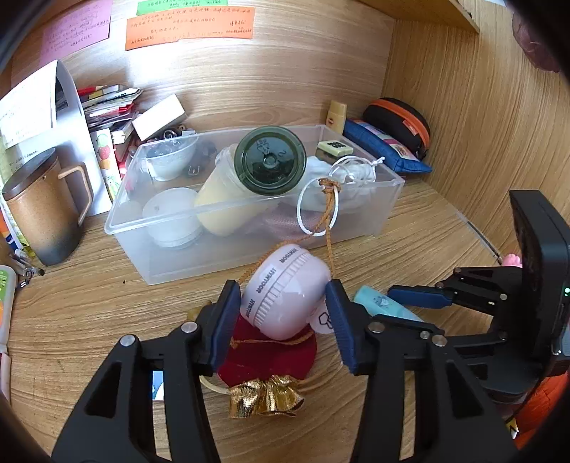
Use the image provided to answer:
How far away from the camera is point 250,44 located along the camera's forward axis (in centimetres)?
26.1

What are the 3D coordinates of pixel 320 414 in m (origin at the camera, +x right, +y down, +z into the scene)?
(0.024, 0.122, 0.106)

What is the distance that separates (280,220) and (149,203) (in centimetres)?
14.1

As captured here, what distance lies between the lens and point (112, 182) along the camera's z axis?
0.215 m

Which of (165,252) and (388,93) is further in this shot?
(388,93)

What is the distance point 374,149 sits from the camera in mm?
341

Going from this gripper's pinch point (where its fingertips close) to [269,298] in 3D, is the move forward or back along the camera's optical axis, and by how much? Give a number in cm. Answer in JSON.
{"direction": "back", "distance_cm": 1.9}

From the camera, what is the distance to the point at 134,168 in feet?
0.590

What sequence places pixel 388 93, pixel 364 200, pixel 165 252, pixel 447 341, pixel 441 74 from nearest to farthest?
pixel 447 341 → pixel 165 252 → pixel 364 200 → pixel 441 74 → pixel 388 93

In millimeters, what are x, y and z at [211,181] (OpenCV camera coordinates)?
(-62, -42, 174)

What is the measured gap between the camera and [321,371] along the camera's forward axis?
131 millimetres

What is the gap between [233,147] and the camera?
0.168m

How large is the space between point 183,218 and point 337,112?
0.364 meters

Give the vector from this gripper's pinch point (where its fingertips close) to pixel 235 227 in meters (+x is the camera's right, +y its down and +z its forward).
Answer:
(-0.036, -0.037, 0.025)

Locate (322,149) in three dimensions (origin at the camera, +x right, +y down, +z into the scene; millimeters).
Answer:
(36, -78, 201)

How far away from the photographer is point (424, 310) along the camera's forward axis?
172 mm

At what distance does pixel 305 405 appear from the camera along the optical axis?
0.111 m

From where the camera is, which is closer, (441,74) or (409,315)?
(409,315)

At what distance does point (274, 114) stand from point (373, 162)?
9.82 inches

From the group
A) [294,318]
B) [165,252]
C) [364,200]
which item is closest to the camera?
[294,318]

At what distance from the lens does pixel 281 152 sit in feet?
0.386

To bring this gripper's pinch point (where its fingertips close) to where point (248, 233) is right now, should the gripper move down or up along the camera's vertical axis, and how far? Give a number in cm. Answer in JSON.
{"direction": "up", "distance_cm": 3.3}

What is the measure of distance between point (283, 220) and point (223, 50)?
309 millimetres

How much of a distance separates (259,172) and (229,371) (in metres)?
0.118

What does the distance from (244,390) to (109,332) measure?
0.125m

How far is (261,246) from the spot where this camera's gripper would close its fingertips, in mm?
62

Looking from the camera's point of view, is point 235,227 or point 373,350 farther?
point 235,227
